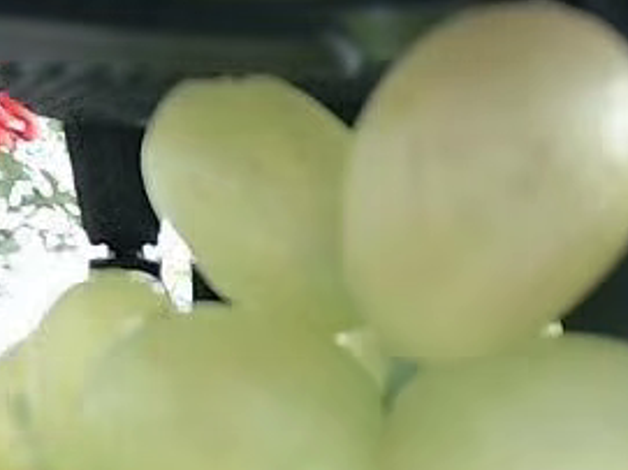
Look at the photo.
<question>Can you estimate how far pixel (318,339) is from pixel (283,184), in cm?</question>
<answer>About 1.5 cm.</answer>
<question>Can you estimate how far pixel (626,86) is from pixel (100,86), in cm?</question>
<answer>About 4.7 cm.</answer>
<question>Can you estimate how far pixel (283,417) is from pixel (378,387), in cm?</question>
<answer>About 1.1 cm.</answer>
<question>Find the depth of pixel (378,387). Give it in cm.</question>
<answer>About 6.8 cm.</answer>
